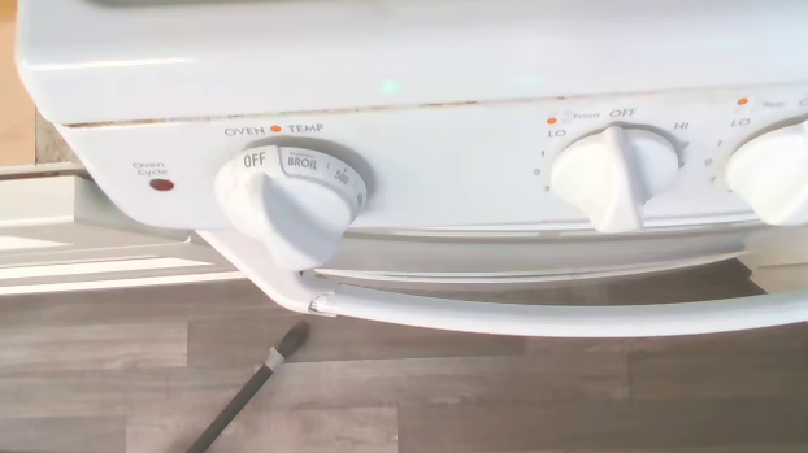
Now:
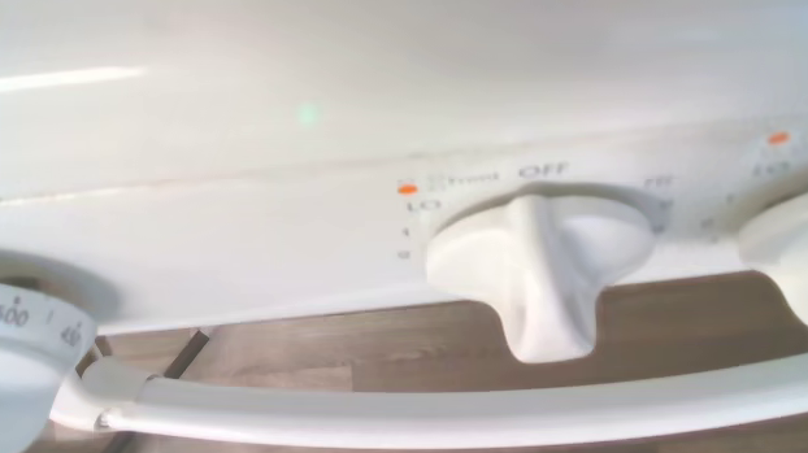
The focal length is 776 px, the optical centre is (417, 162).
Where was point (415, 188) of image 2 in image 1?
[555, 120]
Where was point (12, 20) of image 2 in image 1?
[400, 18]
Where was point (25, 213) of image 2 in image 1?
[365, 119]
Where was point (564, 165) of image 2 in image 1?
[633, 110]
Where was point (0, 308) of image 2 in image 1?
[338, 172]
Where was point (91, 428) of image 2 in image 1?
[305, 310]
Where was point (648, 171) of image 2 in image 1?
[676, 118]
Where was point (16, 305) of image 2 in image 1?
[344, 172]
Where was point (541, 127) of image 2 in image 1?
[625, 84]
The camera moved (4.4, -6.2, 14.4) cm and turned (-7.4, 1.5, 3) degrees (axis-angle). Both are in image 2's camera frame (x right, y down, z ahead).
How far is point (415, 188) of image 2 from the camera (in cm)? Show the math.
Match in image 1: (555, 120)
Lens distortion: small
With the camera's turn undone = (555, 120) rotated by (7.4, -1.5, -3) degrees = (531, 12)
Disparity in y = 12 − 188 = -176 px
Pixels from centre = 12 − 162 = -150 px
Depth = (focal length × move down − pixels from centre × move ahead) ÷ disparity = (776 × (-6.2) − (-150) × 14.4) ÷ (-176) = (-4811.2 − (-2160)) ÷ (-176) = -2651.2 ÷ (-176) = 15.1 cm
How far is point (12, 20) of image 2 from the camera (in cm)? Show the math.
Match in image 1: (400, 18)
Lens distortion: small
With the camera's turn undone = (400, 18) rotated by (7.4, -1.5, -3) degrees = (368, -87)
Disparity in x = 368 − 12 = 356 px
Pixels from centre = 368 − 417 = -49 px
Depth = (focal length × move right − pixels from centre × move ahead) ÷ disparity = (776 × 4.4 − (-49) × 14.4) ÷ 356 = (3414.4 − (-705.6)) ÷ 356 = 4120 ÷ 356 = 11.6 cm
